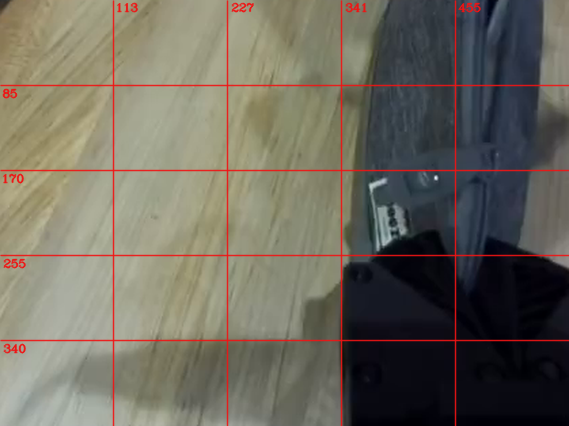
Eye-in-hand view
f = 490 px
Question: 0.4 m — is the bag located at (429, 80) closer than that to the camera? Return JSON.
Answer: {"result": true}

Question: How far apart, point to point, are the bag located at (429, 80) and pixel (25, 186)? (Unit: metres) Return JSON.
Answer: {"result_m": 0.210}

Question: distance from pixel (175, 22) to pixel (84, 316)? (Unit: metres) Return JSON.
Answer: {"result_m": 0.174}

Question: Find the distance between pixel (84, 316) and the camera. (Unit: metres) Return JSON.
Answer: {"result_m": 0.249}

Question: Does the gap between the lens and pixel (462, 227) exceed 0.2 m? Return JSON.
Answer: {"result": false}

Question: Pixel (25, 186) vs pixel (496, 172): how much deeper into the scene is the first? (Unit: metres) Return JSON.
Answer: {"result_m": 0.094}

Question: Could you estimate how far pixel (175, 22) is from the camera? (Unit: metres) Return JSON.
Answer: {"result_m": 0.301}

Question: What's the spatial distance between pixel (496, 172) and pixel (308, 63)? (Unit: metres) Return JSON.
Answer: {"result_m": 0.152}

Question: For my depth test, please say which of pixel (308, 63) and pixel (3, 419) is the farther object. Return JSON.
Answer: {"result": "pixel (308, 63)"}

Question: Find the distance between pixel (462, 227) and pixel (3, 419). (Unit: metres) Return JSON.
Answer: {"result_m": 0.217}

